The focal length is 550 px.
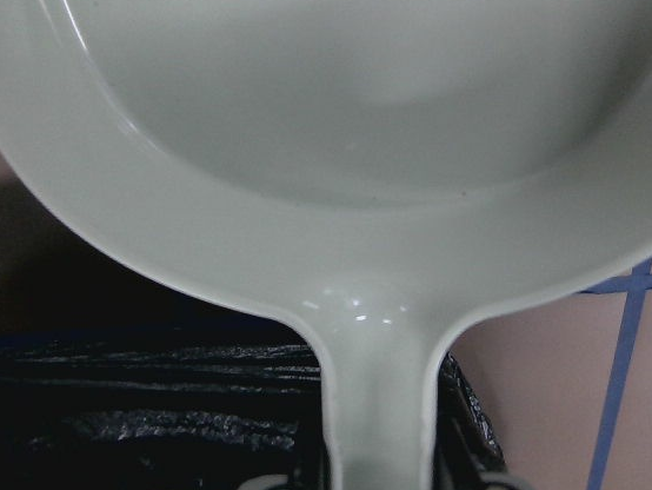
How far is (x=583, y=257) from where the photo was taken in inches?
5.85

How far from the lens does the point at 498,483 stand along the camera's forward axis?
0.381 ft

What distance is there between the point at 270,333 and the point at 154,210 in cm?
12.0

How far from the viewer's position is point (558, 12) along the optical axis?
17.5 centimetres

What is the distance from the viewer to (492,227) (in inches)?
6.79

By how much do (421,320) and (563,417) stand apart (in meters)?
0.220

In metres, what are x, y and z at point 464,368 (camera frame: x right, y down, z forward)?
(0.077, 0.068, 0.301)

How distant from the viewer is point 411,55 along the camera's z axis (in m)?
0.181

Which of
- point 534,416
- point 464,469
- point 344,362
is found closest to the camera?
point 464,469

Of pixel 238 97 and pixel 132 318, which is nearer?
pixel 238 97

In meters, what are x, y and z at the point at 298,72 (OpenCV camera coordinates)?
(-0.009, -0.057, 0.182)

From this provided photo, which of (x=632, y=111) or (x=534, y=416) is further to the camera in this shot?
(x=534, y=416)

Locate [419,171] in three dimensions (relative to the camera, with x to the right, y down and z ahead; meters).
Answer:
(0.032, -0.025, 0.187)

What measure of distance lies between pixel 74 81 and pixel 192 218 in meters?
0.056

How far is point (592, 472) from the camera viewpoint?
1.129ft

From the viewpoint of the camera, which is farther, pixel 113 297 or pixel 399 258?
pixel 113 297

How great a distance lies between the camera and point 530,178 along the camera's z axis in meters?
0.183

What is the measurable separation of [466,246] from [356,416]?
6.3cm

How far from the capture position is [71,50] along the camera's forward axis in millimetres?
172

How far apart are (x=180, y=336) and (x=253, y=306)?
138 mm

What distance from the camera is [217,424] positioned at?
23.4cm

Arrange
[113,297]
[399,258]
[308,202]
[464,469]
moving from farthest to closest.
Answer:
[113,297] > [308,202] > [399,258] > [464,469]

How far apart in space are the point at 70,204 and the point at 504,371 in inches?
9.65
